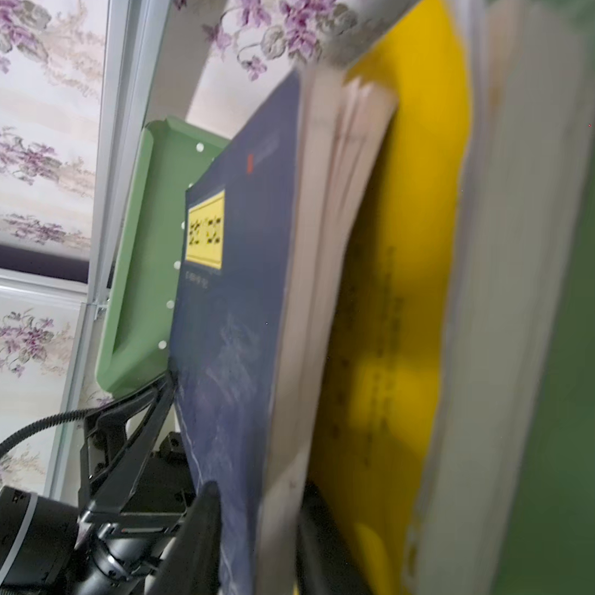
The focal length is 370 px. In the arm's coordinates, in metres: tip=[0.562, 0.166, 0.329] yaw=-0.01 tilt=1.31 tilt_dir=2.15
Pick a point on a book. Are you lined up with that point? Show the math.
Book: pixel (294, 214)
Going straight down, the gripper lands at: (251, 499)
Error right in the image ≈ 0.043 m
Error up in the image ≈ 0.051 m
Image right, in the arm's axes = (cos(yaw), sin(yaw)) = (cos(-0.01), sin(-0.01)) = (1.000, -0.010)
Image up, in the arm's axes = (-sin(yaw), cos(yaw)) = (0.010, 1.000)
Move = error right × image right + error up × image up = 0.043 × (1.000, -0.010) + 0.051 × (0.010, 1.000) = (0.044, 0.051) m
New position = tip + move = (0.562, 0.166) + (0.044, 0.051) = (0.606, 0.217) m
Length of the move = √(0.044² + 0.051²) = 0.067 m
Lined up (within 0.02 m)? 0.067 ≥ 0.02, so no
